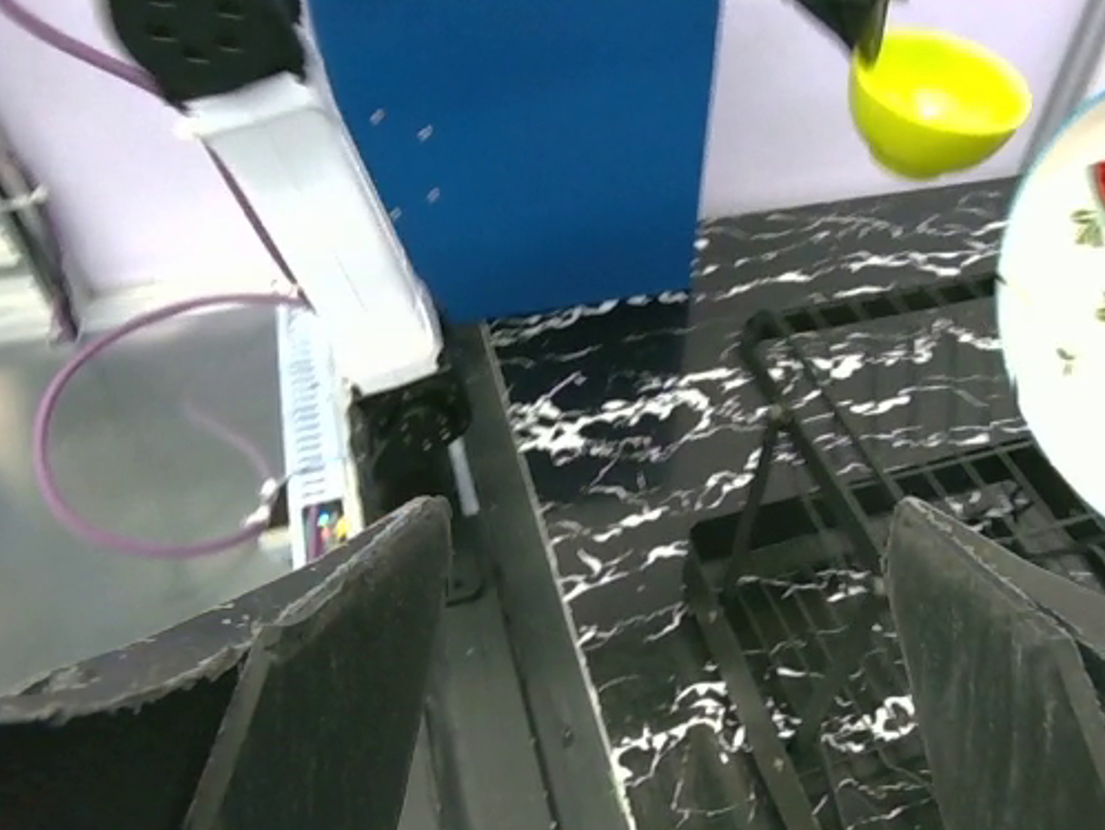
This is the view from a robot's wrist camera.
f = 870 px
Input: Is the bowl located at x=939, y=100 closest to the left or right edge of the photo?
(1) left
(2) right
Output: 2
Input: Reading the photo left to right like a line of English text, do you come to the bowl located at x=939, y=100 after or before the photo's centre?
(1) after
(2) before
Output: 1
